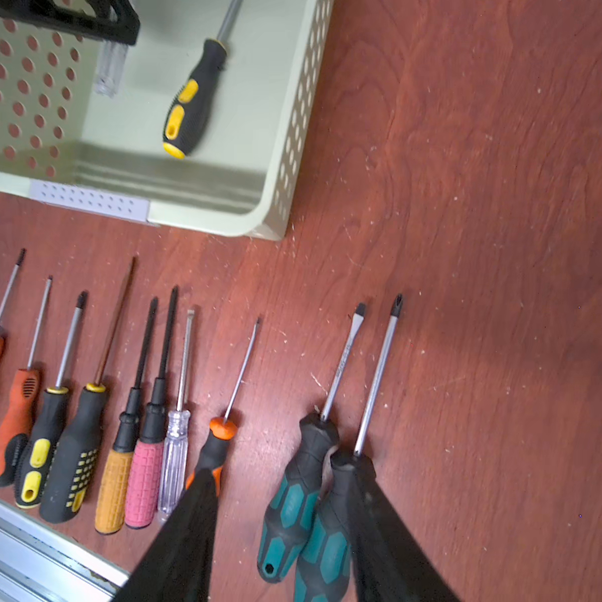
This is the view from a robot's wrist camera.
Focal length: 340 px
A person facing toward the camera: which side of the black-and-yellow screwdriver at x=185, y=124 is the teal-handled screwdriver at x=322, y=573 on for them, right or left?
Left
In top-left-origin pixel coordinates, would checking whether the y of the teal-handled screwdriver at x=322, y=573 is below the y of the black-and-yellow screwdriver at x=185, y=124 numerically return true?
No
Suppose someone mistakenly exchanged the positions of the teal-handled screwdriver at x=322, y=573 and the black-and-yellow screwdriver at x=185, y=124. Would the black-and-yellow screwdriver at x=185, y=124 end up on the left or right of the teal-handled screwdriver at x=322, y=573 from this camera's view?
Right
